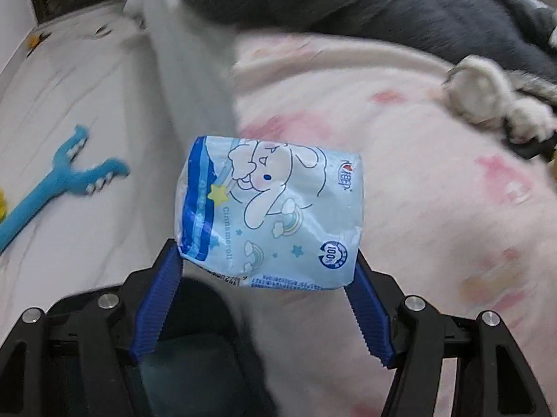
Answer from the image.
The white fluffy toy @ (x=481, y=91) and the light-blue cartoon-print tissue pack @ (x=271, y=217): which is further from the camera? the white fluffy toy
Determine whether the light-blue cartoon-print tissue pack @ (x=271, y=217) is wider than 55 mm. yes
How far apart are the light-blue cartoon-print tissue pack @ (x=271, y=217) and the white fluffy toy @ (x=481, y=91) in real space, point to point? approximately 219 mm
